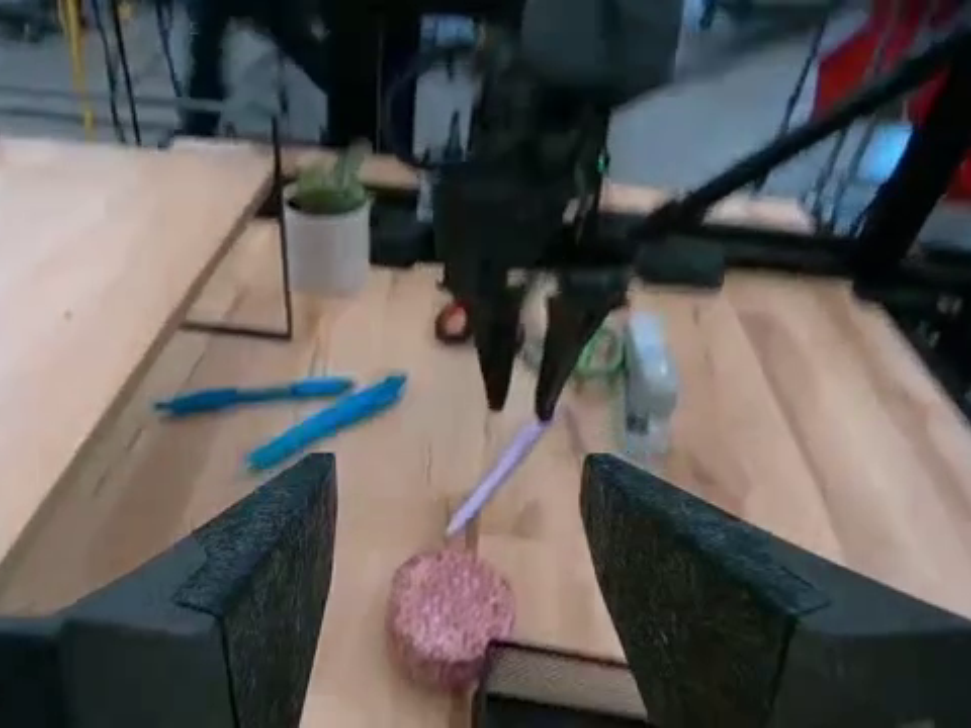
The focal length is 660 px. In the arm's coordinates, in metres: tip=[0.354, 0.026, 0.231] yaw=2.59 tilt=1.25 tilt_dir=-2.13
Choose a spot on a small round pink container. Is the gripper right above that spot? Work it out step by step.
Small round pink container: at (448, 609)
Where the gripper would land: below the image
Offset right in the image ~ 0.017 m
Offset up in the image ~ 0.100 m
Image right, in the arm's axes = (cos(yaw), sin(yaw)) = (cos(2.59), sin(2.59)) = (-0.852, 0.524)
Image up, in the arm's axes = (-sin(yaw), cos(yaw)) = (-0.524, -0.852)
Move = offset right * image right + offset up * image up = 0.017 * (-0.852, 0.524) + 0.100 * (-0.524, -0.852) = (-0.067, -0.076) m
Goal = tip + move = (0.354, 0.026) + (-0.067, -0.076) = (0.287, -0.050) m
Distance to move = sqrt((-0.067)**2 + (-0.076)**2) = 0.101 m
Lined up (within 0.02 m)? 0.101 >= 0.02, so no
